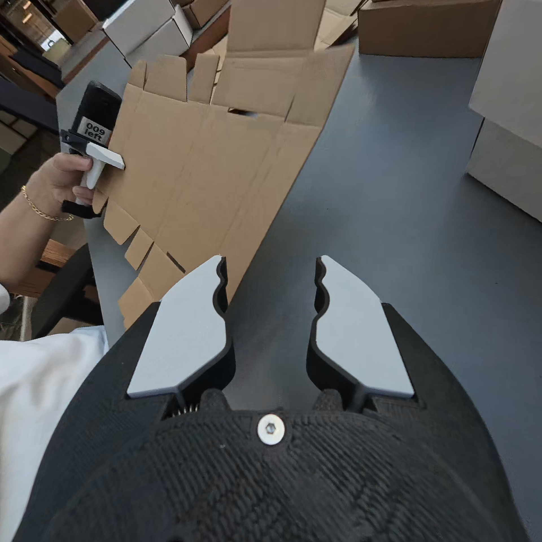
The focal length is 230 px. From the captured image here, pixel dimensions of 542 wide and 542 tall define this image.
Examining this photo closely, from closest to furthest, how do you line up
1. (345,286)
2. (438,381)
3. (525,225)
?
(438,381)
(345,286)
(525,225)

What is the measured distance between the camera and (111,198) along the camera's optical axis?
1.012 feet

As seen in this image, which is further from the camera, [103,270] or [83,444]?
[103,270]

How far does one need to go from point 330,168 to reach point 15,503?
1.397 ft

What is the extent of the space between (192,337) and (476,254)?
0.611ft

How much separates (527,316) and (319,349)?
0.14 meters

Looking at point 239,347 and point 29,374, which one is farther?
point 29,374

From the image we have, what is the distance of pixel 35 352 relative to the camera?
0.27 meters

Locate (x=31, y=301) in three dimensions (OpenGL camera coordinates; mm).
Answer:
(-2166, -277, -2056)

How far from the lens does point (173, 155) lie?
229mm

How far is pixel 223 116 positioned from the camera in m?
0.19

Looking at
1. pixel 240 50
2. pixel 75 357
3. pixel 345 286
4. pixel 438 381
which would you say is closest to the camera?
pixel 438 381

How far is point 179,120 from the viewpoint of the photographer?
226mm

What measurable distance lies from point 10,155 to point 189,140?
7.04 m

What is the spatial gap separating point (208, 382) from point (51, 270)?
0.87m

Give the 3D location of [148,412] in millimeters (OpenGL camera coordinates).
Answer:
(-30, -35, -56)

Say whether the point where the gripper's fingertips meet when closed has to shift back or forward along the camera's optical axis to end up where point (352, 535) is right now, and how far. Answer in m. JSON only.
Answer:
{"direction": "back", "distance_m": 0.108}

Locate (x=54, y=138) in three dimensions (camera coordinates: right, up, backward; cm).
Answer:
(-411.7, 252.0, -431.5)

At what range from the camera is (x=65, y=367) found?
0.27m

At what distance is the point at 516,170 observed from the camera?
0.14m

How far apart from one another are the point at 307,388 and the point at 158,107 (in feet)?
1.04

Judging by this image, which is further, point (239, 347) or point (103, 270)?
point (103, 270)

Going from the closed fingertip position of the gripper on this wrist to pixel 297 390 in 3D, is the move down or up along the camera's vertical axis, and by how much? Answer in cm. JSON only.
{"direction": "down", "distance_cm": 9.5}

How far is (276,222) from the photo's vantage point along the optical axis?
0.794 ft

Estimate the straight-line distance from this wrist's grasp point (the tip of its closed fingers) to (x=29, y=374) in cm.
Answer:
30.8

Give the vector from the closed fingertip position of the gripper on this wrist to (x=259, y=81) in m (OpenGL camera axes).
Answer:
(-0.009, 0.131, -0.021)

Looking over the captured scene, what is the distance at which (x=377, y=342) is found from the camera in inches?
2.94
